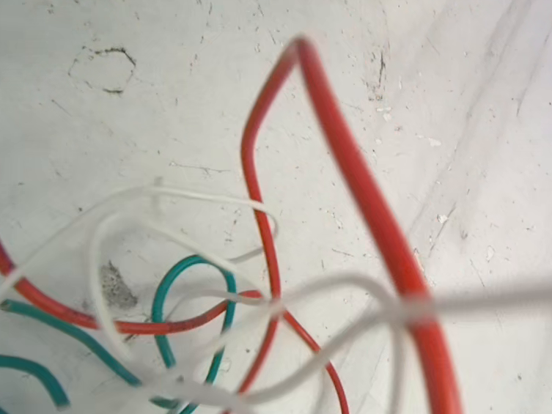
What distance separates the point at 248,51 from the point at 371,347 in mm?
148

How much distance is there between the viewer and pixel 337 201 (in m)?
0.254

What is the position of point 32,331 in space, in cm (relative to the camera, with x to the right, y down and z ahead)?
(-7.7, 4.0, 19.2)

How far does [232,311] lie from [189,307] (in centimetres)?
1.7

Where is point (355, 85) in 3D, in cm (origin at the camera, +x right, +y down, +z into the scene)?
(4.6, -6.4, 28.2)

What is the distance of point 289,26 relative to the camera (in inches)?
10.85

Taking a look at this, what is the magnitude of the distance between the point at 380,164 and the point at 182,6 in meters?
0.117

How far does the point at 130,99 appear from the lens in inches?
9.06

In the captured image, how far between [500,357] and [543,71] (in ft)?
0.762

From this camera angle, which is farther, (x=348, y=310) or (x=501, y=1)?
(x=501, y=1)

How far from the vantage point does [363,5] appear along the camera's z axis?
0.999ft

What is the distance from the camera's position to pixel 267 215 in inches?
9.31

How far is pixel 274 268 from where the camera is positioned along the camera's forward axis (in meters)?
0.229

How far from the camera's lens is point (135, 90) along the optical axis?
9.16 inches

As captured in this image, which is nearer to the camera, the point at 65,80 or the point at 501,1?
the point at 65,80

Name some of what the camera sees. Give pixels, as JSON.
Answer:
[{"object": "green strands", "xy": [56, 385]}, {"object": "red cable", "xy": [425, 332]}]

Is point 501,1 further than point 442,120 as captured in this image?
Yes

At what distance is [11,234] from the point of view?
199mm
